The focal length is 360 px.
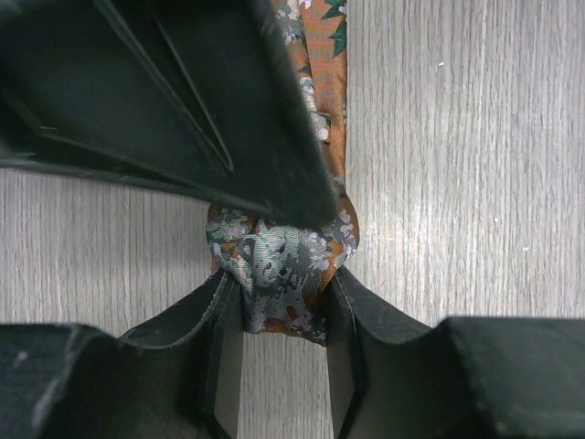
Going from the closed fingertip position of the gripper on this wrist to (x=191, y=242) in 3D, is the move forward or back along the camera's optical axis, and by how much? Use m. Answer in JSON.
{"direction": "forward", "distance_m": 0.022}

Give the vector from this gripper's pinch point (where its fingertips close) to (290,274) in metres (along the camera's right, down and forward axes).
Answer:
(0.002, -0.001, -0.032)

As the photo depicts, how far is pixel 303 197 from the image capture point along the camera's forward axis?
0.098m

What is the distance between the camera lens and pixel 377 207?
16.6cm

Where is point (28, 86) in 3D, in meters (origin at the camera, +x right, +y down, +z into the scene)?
(-0.053, -0.027, 0.071)

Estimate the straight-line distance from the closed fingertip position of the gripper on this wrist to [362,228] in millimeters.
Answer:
42

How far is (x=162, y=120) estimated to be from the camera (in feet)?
0.256

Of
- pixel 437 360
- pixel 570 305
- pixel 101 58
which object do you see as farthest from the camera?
pixel 570 305

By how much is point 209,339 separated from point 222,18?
6.4 cm

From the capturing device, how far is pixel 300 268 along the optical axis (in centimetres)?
11.7

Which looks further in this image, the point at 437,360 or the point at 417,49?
the point at 417,49

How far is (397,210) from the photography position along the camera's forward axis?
0.541 feet

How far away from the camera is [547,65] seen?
0.525ft

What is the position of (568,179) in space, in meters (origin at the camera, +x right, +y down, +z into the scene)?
(0.124, -0.019, 0.160)

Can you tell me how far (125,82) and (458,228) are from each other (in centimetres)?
14.6

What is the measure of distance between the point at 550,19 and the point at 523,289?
0.122 m

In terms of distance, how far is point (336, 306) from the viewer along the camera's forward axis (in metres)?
0.101

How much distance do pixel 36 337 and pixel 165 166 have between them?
0.194 feet

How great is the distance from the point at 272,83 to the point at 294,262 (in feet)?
0.195

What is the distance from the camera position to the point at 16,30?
64 mm

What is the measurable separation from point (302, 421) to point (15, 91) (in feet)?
0.545

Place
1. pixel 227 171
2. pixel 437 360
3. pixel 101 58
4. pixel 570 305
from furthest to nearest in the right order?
pixel 570 305 > pixel 227 171 > pixel 101 58 > pixel 437 360

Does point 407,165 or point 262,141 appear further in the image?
point 407,165

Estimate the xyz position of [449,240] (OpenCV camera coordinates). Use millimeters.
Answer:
(71, 8, 164)

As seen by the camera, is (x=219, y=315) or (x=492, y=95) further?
(x=492, y=95)

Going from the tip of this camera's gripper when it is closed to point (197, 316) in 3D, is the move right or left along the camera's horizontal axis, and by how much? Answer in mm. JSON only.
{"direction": "left", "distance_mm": 19}

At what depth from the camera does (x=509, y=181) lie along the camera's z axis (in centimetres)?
16.2
